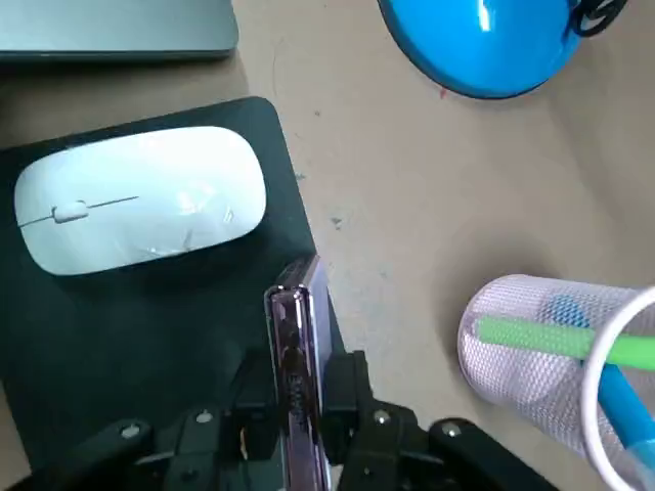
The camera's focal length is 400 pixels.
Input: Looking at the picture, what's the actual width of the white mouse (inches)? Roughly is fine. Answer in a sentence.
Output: The width of the white mouse is 2 inches.
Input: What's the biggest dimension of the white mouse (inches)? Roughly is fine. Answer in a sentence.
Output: Measured end to end, the white mouse is approximately 4 inches.
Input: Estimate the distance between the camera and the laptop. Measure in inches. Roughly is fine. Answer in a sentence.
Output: Measured from the camera, the laptop is 6 inches away.
